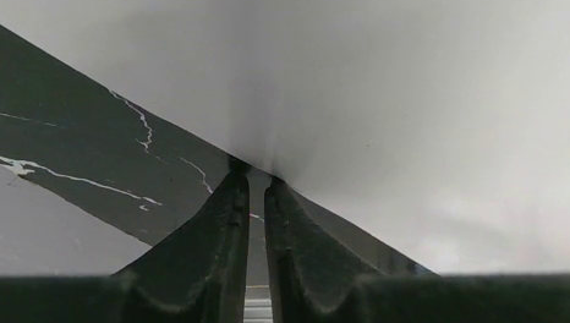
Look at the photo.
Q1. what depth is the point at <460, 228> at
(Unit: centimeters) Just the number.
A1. 16.4

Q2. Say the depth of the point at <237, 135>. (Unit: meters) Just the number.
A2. 0.124

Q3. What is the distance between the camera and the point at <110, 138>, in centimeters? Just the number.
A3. 13.3

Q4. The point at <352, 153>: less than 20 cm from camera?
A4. Yes

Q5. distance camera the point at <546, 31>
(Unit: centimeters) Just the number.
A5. 8.5

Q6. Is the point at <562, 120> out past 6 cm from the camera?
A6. Yes

